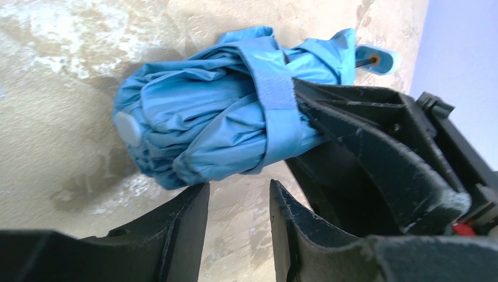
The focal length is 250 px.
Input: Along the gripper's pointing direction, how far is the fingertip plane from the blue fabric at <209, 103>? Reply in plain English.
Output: The along-axis distance from the fingertips to the blue fabric at <209, 103> works out to 0.5 in.
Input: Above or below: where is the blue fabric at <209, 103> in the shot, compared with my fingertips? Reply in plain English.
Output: The blue fabric at <209, 103> appears above the fingertips in the shot.
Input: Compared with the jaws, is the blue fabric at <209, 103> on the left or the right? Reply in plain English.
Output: The lateral correction needed for the blue fabric at <209, 103> is to the left.
